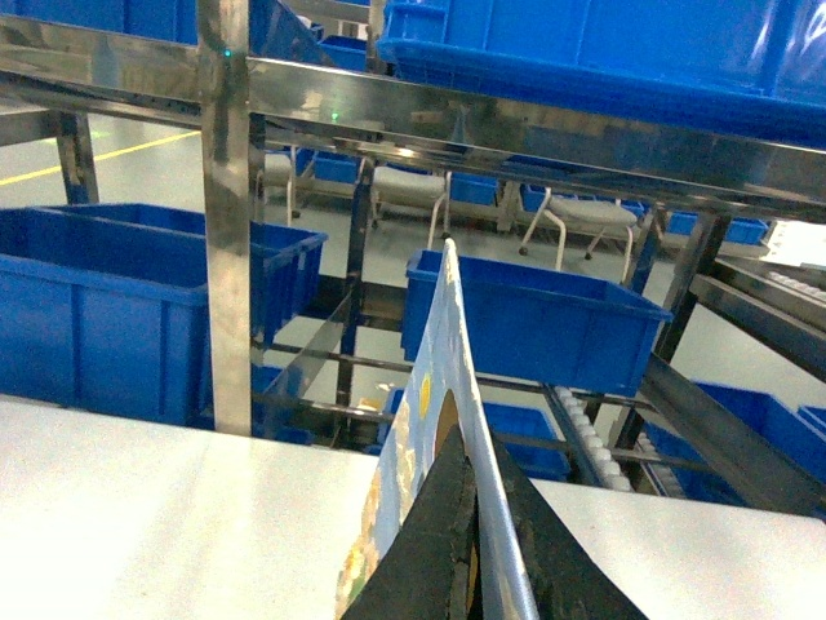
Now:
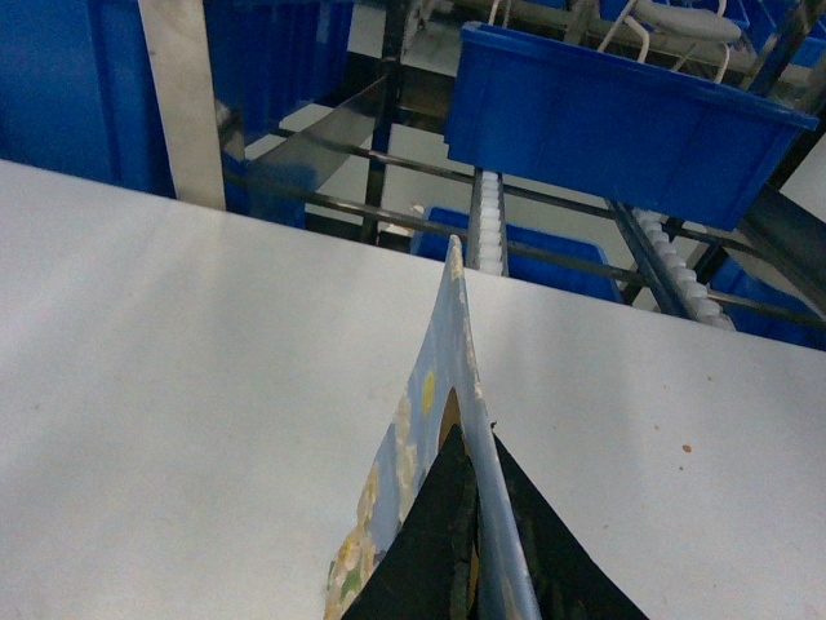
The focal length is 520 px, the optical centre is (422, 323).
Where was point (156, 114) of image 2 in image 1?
[197, 368]
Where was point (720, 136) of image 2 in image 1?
[607, 330]
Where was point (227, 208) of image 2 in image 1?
[251, 433]
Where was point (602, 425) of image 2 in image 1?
hidden
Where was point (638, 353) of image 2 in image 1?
hidden
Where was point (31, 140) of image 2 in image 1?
[103, 392]
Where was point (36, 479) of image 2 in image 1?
out of view
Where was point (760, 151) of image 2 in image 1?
[638, 338]
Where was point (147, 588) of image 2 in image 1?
out of view
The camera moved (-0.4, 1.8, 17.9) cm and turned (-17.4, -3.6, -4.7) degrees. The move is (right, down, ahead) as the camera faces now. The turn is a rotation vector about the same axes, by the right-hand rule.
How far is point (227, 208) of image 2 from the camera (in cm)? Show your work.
In image 1: (251, 433)
Lens distortion: small
With the camera's turn undone = (251, 433) rotated by (17.4, 3.6, 4.7) degrees = (287, 260)
Disparity in x = 287 - 227 = 60 px
Pixels from centre = 287 - 422 = -135 px
Depth = (focal length × move right - pixels from centre × move ahead) / disparity = (520 × (-0.4) - (-135) × 17.9) / 60 = (-208 - (-2416.5)) / 60 = 2208.5 / 60 = 36.8 cm
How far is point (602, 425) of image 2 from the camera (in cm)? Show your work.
In image 1: hidden, so can't triangulate
Estimated depth ≈ 29.6 cm
